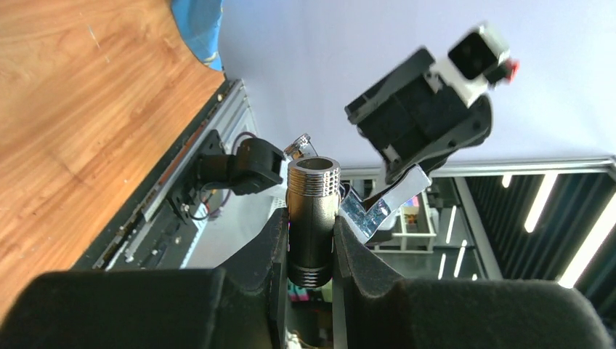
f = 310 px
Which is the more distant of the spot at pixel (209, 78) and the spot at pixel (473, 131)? spot at pixel (209, 78)
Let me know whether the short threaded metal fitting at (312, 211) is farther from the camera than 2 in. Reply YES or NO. YES.
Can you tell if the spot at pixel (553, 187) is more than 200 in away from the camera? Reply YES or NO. NO.
